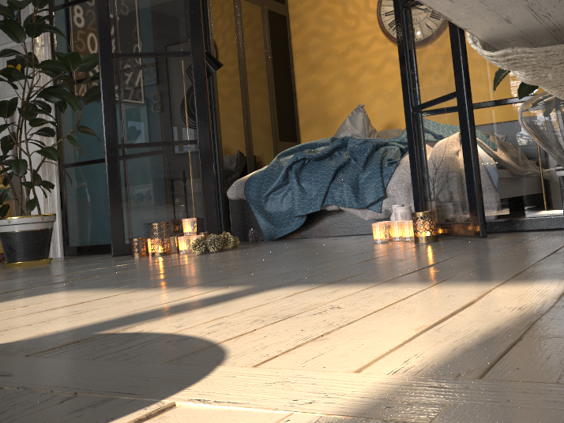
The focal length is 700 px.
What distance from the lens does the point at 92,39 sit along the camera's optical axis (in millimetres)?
4759

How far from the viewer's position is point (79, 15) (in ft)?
15.8

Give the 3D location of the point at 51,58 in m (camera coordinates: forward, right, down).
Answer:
(4.95, -1.66, -1.11)

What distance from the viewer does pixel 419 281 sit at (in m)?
1.82

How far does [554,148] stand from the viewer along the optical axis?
1.47 meters

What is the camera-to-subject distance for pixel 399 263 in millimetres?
2355

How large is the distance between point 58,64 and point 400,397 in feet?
12.9

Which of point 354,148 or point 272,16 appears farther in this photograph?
point 272,16

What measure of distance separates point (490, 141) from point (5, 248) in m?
2.81

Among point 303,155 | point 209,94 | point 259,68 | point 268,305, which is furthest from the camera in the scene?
point 259,68

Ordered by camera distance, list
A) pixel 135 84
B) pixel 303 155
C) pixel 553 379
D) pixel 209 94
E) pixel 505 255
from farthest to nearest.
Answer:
pixel 209 94
pixel 303 155
pixel 135 84
pixel 505 255
pixel 553 379

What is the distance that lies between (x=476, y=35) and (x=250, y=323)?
2.95ft

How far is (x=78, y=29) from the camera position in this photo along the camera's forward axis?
482cm

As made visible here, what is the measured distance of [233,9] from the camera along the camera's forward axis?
6.06 m

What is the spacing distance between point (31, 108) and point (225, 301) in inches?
116

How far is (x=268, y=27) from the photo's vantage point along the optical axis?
6559 millimetres

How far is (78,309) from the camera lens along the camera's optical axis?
6.07 ft

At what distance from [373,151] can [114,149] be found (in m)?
1.59

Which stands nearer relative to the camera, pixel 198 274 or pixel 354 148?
pixel 198 274

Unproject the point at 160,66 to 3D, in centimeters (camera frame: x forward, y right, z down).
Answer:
(422, -74, -89)

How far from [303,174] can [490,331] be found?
3396mm

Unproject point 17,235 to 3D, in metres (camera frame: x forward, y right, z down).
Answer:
(4.08, -1.54, 0.14)

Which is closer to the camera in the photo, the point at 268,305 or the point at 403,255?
the point at 268,305
